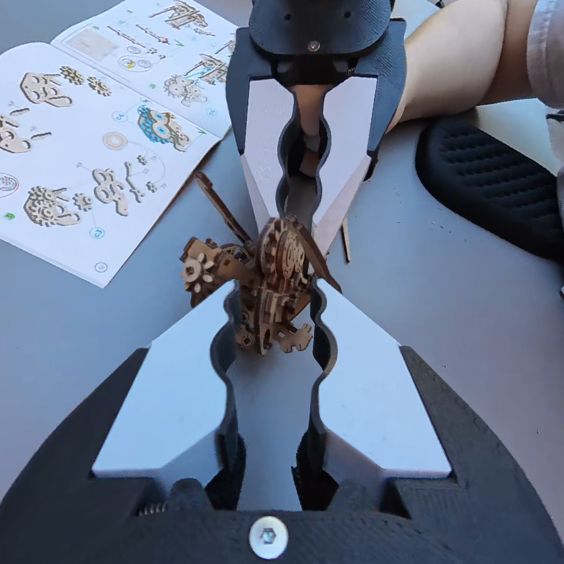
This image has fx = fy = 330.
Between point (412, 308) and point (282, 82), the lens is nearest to point (282, 82).
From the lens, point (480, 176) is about 329 millimetres away.
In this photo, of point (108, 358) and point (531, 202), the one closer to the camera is point (108, 358).
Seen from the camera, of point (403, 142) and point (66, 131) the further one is point (403, 142).
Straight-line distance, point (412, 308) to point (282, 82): 172 millimetres.
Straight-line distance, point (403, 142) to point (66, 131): 299 millimetres.
